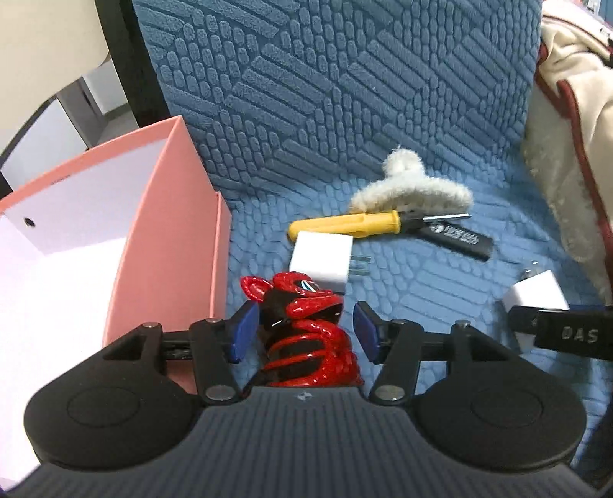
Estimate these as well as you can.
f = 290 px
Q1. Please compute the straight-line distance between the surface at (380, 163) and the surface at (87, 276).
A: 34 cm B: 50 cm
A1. A

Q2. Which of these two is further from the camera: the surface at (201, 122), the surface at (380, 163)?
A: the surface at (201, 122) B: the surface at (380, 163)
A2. B

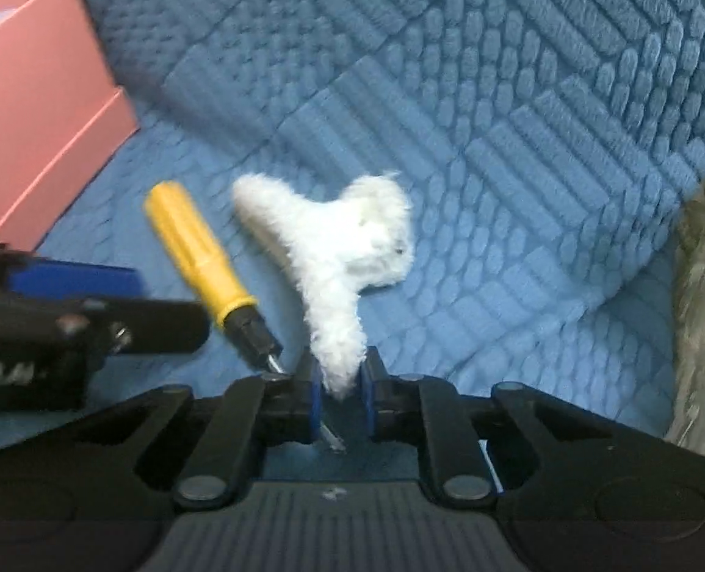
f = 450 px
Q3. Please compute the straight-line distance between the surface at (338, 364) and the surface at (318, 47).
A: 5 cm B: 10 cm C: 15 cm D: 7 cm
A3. C

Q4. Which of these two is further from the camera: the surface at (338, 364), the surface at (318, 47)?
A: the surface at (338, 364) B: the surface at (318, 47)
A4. B

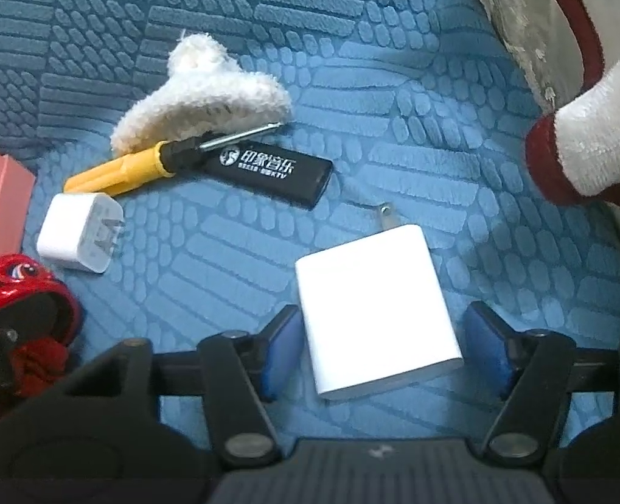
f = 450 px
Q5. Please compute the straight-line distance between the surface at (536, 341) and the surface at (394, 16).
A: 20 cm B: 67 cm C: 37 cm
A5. A

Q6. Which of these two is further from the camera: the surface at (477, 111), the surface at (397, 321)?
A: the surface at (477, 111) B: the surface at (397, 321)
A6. A

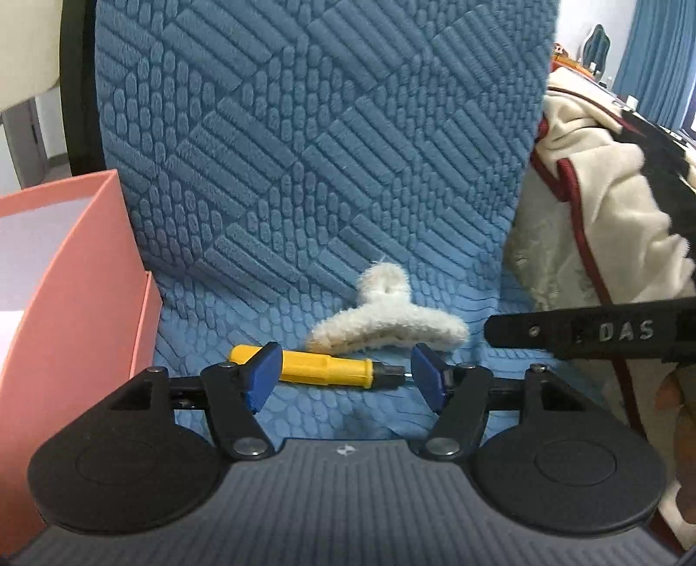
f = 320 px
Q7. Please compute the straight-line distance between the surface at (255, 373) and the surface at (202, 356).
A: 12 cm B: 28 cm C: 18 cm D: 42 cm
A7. A

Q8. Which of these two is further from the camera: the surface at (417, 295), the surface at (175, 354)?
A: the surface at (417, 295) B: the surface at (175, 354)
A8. A

